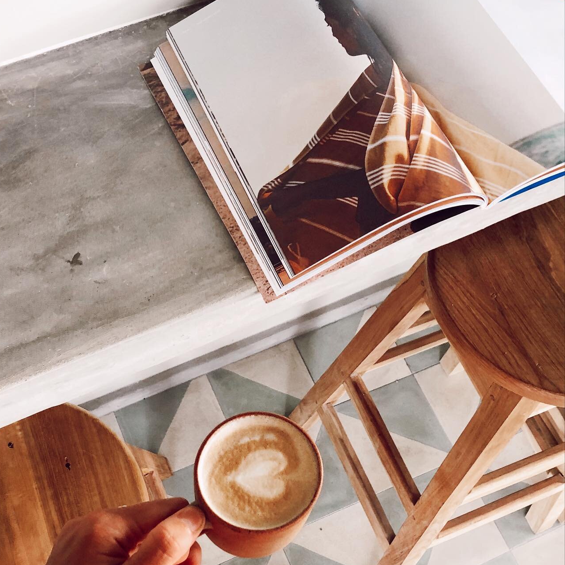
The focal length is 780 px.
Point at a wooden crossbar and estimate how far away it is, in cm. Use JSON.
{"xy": [357, 475], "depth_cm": 100.2}
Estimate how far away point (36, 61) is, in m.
0.67
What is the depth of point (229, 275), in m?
0.61
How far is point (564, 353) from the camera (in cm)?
70.1
